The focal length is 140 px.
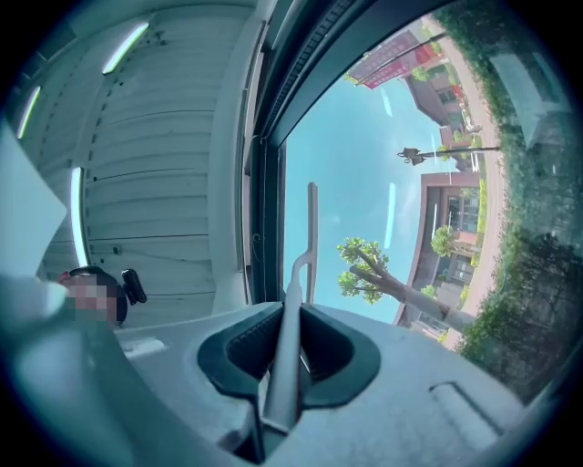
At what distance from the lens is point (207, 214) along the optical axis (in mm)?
1288

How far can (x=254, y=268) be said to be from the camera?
0.539 metres

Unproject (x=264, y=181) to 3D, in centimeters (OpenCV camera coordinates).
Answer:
(-9.9, -19.1, 46.4)

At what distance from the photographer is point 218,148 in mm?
1059

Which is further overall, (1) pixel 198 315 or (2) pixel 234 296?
(1) pixel 198 315

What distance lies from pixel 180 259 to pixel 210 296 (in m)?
0.559

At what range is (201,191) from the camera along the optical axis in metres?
1.227

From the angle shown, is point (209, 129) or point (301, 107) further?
point (209, 129)

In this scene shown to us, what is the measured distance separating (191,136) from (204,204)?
75.9 cm

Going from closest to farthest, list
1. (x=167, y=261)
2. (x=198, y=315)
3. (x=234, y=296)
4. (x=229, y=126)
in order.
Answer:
(x=234, y=296) → (x=229, y=126) → (x=167, y=261) → (x=198, y=315)

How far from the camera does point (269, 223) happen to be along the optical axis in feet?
1.656

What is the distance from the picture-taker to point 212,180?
1122 mm

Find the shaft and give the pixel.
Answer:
[284,351]

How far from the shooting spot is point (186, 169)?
1120 millimetres

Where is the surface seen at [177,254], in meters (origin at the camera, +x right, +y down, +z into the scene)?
(-1.242, 0.214, 1.222)

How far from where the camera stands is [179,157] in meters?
1.066

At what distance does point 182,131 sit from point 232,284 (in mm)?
1615

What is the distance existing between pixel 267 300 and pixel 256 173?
511mm
